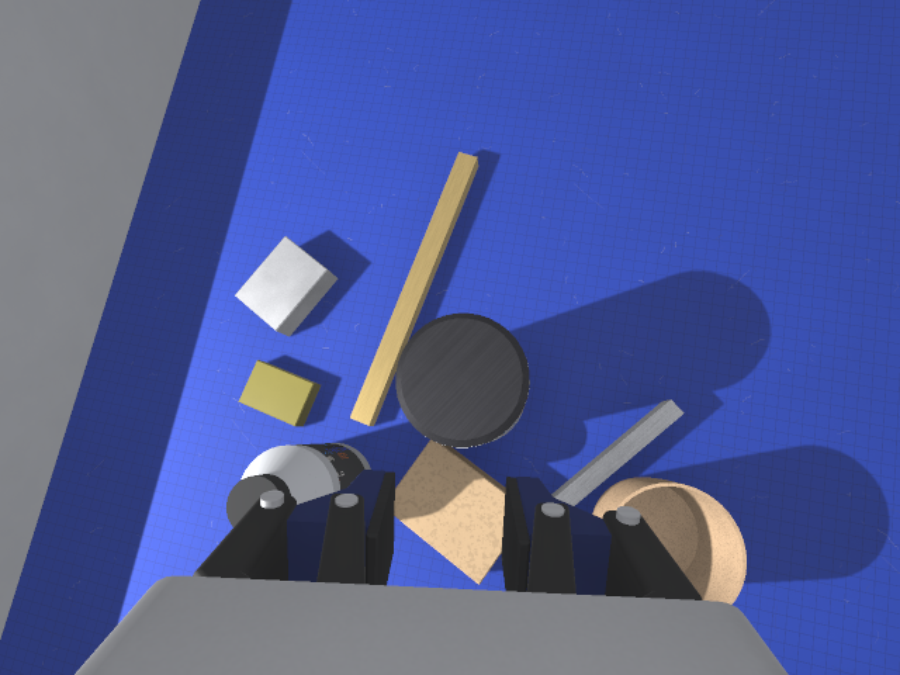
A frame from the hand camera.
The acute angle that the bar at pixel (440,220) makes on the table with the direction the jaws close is 71°.
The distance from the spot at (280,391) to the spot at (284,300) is 0.07m.
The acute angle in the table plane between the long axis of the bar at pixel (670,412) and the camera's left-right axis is 39°.
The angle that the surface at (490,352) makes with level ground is 0°.
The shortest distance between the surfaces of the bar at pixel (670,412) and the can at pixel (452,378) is 0.05m.
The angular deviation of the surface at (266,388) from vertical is 90°.
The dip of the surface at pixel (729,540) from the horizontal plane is 89°.
